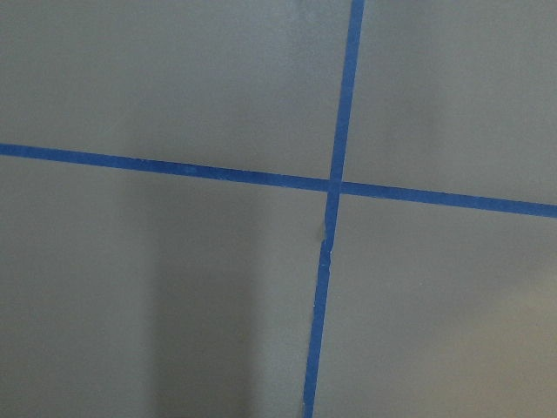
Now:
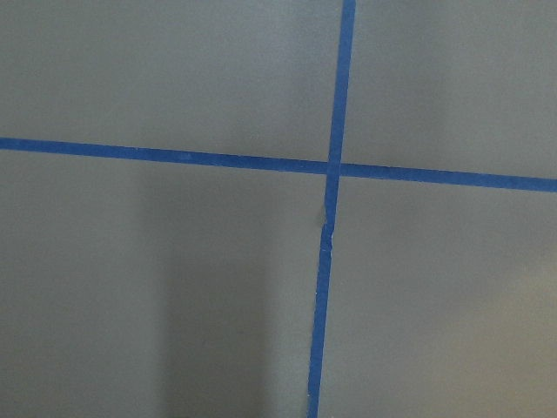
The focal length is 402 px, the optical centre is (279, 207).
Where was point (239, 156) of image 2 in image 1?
[243, 171]
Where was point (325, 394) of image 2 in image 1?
[319, 402]
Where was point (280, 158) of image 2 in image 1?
[283, 175]
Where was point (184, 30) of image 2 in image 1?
[193, 46]
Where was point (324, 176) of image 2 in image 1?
[325, 193]
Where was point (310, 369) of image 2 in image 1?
[305, 379]
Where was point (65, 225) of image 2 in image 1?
[69, 233]
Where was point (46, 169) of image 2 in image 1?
[52, 177]
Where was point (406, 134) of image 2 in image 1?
[405, 156]
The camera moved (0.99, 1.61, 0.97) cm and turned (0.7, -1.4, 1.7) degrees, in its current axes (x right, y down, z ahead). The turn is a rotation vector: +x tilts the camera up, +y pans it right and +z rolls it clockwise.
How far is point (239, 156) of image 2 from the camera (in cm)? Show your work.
Match in image 1: (243, 171)
Lens distortion: small
Corrected for the turn = (243, 171) rotated by (-0.7, 1.4, -1.7) degrees = (252, 177)
Parallax in y = 177 - 156 = 21 px
Pixels from centre = 177 - 207 = -30 px
Depth = (focal length * move down - pixels from centre * move ahead) / parallax = (402 * 1.61 - (-30) * 0.97) / 21 = (647.22 - (-29.1)) / 21 = 676.32 / 21 = 32.2 cm
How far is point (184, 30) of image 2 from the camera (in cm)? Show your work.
Match in image 1: (193, 46)
Lens distortion: small
Corrected for the turn = (193, 46) rotated by (-0.7, 1.4, -1.7) degrees = (199, 55)
Parallax in y = 55 - 30 = 25 px
Pixels from centre = 55 - 207 = -152 px
Depth = (focal length * move down - pixels from centre * move ahead) / parallax = (402 * 1.61 - (-152) * 0.97) / 25 = (647.22 - (-147.44)) / 25 = 794.66 / 25 = 31.8 cm
